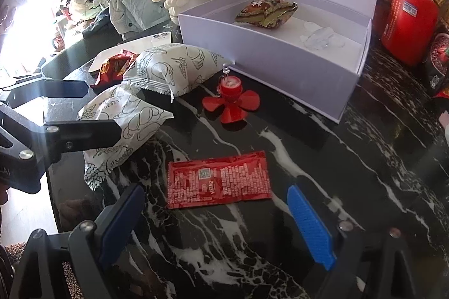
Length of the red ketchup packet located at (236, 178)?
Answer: 7.8cm
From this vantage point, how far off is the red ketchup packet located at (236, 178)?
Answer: 14.2cm
